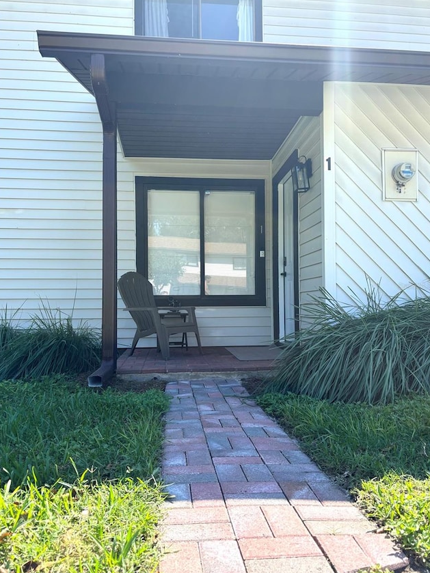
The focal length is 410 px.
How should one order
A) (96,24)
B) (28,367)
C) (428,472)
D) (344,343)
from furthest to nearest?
(96,24) → (28,367) → (344,343) → (428,472)

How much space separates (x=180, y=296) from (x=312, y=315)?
213 centimetres

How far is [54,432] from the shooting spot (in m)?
2.13

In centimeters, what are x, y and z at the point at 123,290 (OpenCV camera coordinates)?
(-93, 4, 411)

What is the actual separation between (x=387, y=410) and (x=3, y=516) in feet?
6.54

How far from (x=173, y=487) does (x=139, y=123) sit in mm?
3648

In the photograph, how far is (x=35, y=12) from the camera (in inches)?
191

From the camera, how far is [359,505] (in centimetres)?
153

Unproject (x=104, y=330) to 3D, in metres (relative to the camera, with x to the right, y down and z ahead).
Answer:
(-0.90, 0.36, 3.33)

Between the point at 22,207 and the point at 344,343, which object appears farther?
the point at 22,207

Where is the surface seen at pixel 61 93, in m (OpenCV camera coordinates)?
(-1.89, -2.36, 4.96)

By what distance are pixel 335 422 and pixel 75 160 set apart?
14.2 ft

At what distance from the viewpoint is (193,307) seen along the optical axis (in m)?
4.49

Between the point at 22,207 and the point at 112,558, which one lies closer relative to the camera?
the point at 112,558

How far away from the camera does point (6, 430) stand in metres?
2.16

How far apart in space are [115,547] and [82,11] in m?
5.61

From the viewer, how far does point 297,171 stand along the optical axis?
4.09m

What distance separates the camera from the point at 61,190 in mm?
5005

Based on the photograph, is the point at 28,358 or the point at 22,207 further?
the point at 22,207

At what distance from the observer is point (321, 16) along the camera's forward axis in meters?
5.05

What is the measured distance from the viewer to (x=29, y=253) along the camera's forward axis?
196 inches

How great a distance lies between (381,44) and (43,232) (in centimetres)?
482

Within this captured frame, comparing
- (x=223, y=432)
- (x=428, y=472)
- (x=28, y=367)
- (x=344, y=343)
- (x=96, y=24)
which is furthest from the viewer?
(x=96, y=24)
